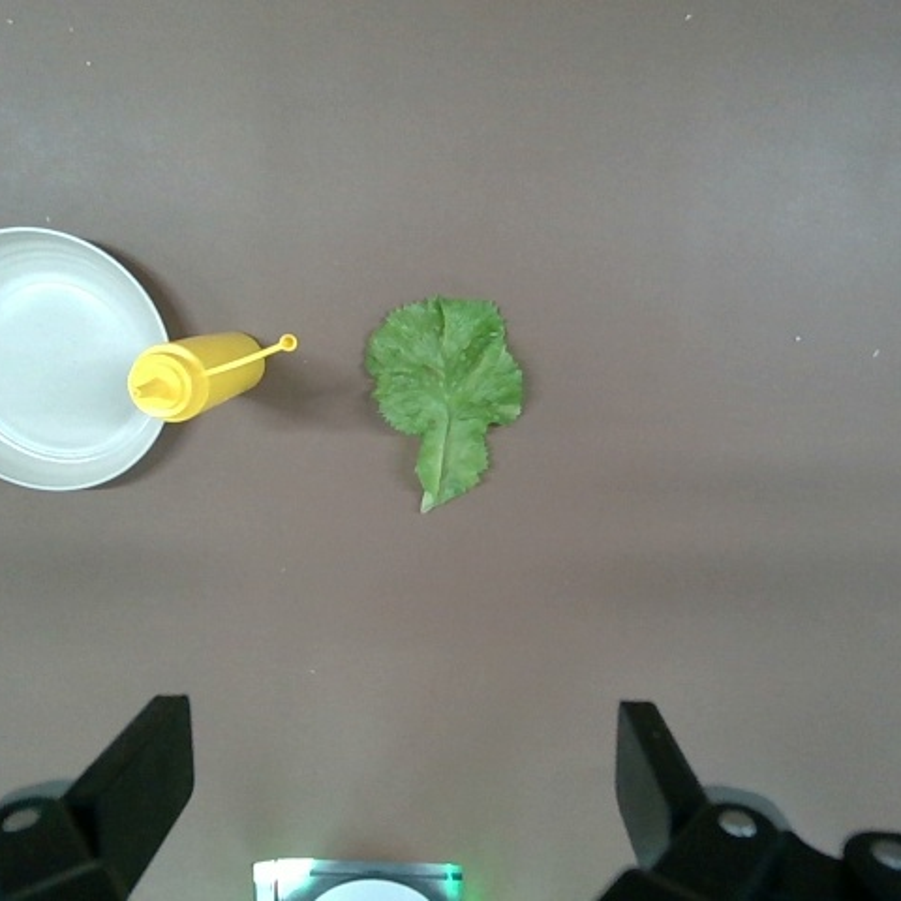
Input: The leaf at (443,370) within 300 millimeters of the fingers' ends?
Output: no
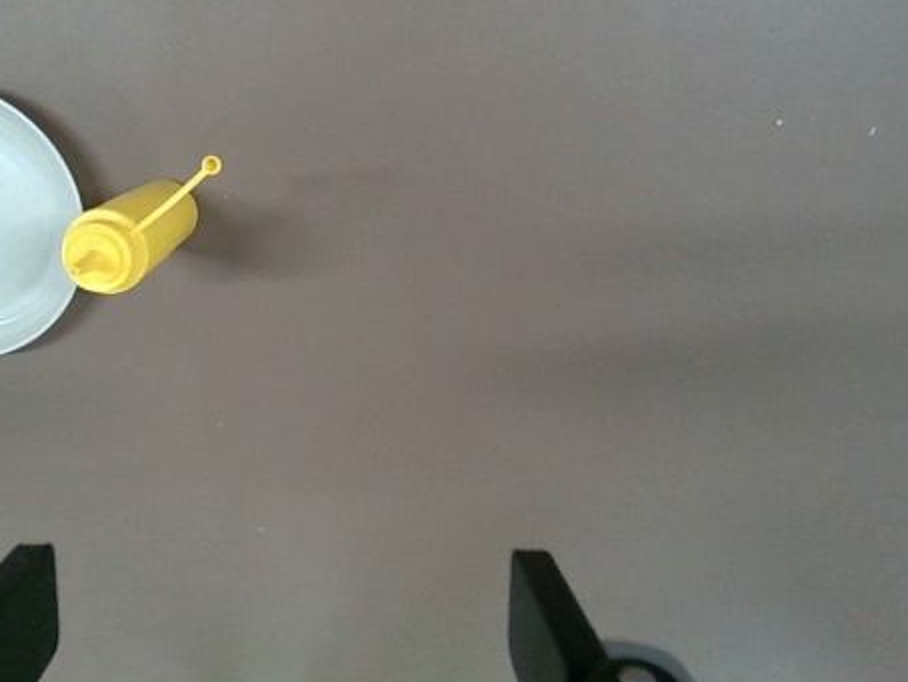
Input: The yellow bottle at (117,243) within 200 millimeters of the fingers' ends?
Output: no
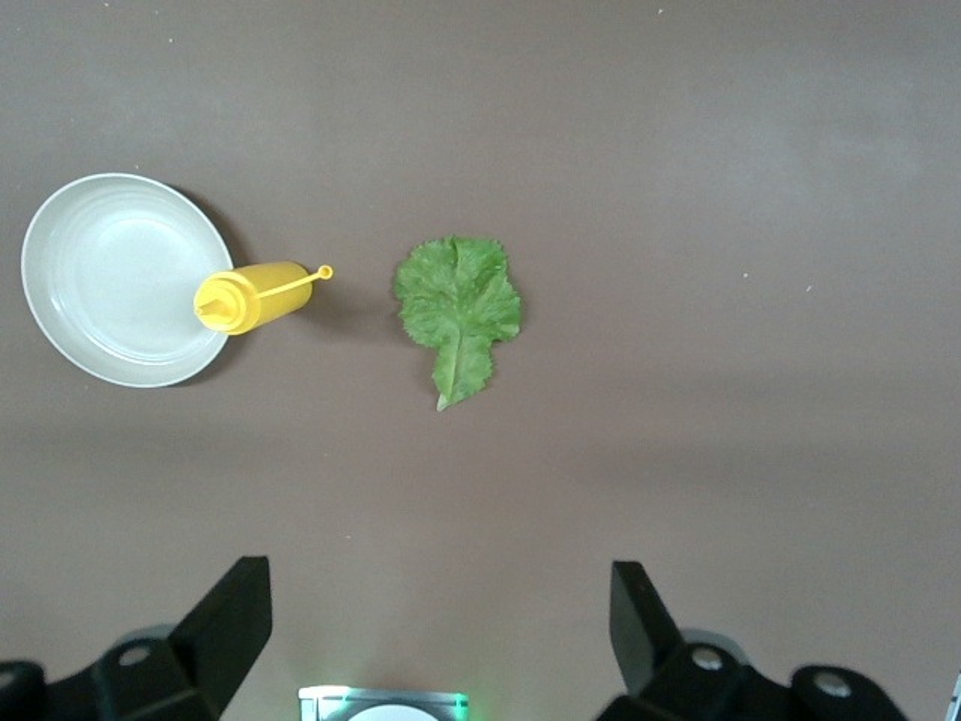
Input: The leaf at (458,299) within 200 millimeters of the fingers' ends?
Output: no
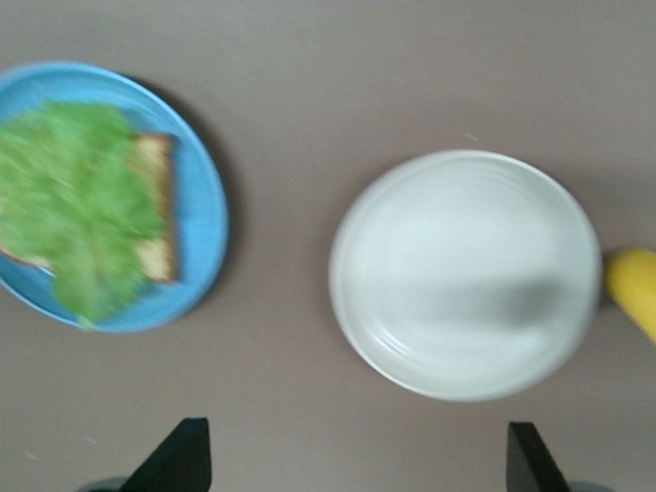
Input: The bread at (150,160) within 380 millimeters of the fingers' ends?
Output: yes
